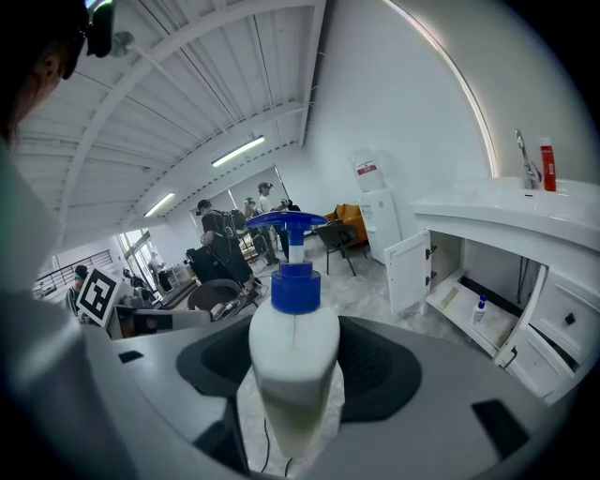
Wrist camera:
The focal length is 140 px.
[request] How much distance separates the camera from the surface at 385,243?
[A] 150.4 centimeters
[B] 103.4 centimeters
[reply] [A] 150.4 centimeters
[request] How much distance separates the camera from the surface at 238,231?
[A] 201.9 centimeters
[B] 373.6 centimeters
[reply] [A] 201.9 centimeters
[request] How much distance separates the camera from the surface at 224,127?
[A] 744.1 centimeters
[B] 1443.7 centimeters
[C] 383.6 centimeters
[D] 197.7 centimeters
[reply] [D] 197.7 centimeters
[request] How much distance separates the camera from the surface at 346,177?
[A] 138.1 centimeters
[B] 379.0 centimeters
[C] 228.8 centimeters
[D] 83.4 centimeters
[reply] [C] 228.8 centimeters
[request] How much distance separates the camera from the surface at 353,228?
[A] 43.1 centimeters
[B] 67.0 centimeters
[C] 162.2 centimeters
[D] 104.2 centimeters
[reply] [C] 162.2 centimeters
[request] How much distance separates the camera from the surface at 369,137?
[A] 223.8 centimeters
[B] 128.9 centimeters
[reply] [B] 128.9 centimeters
